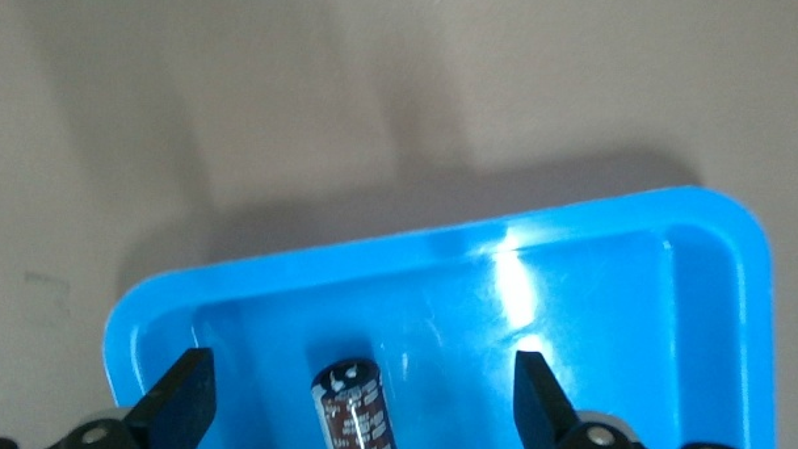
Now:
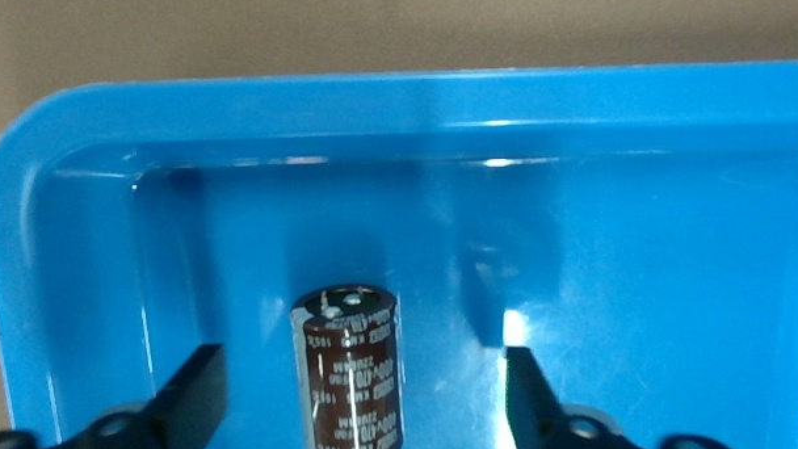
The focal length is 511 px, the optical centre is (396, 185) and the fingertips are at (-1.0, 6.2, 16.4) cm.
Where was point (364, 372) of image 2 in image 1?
[364, 423]
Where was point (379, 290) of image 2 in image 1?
[369, 363]
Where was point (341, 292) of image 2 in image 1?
[344, 366]
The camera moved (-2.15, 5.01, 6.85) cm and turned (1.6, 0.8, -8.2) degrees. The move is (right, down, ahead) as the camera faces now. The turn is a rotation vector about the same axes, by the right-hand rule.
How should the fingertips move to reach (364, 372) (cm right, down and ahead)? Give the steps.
Match in image 1: (364, 423)
Lens distortion: small
With the camera's turn undone = (364, 423) rotated by (-1.6, -0.8, 8.2) degrees = (321, 433)
Disparity in y = 433 - 372 = 61 px
Pixels from centre = 433 - 185 = 248 px
Depth = (focal length · move down - pixels from centre · move ahead) / disparity = (511 · 5.01 - 248 · 6.85) / 61 = (2560.11 - 1698.8) / 61 = 861.31 / 61 = 14.1 cm
Right of the camera = (x - centre x) · depth / focal length = (364 - 396) · 14.1 / 511 = -0.9 cm
Down from the camera = (y - centre y) · depth / focal length = (372 - 185) · 14.1 / 511 = 5.2 cm
Offset = (right, down, depth) - fingertips = (-0.9, 5.2, 14.1) - (-1.0, 6.2, 16.4) = (0.1, -1.0, -2.3) cm
Between the fingers? maybe
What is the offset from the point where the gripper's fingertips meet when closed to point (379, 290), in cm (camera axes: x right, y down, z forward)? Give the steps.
Match in image 1: (369, 363)
Lens distortion: small
With the camera's turn undone = (369, 363) rotated by (-1.6, -0.8, 8.2) degrees = (335, 373)
Disparity in y = 373 - 290 = 83 px
Pixels from centre = 373 - 185 = 188 px
Depth = (focal length · move down - pixels from centre · move ahead) / disparity = (511 · 5.01 - 188 · 6.85) / 83 = (2560.11 - 1287.8) / 83 = 1272.31 / 83 = 15.3 cm
Right of the camera = (x - centre x) · depth / focal length = (379 - 396) · 15.3 / 511 = -0.5 cm
Down from the camera = (y - centre y) · depth / focal length = (290 - 185) · 15.3 / 511 = 3.1 cm
Offset = (right, down, depth) - fingertips = (-0.5, 3.1, 15.3) - (-1.0, 6.2, 16.4) = (0.5, -3.1, -1.1) cm
Between the fingers? no
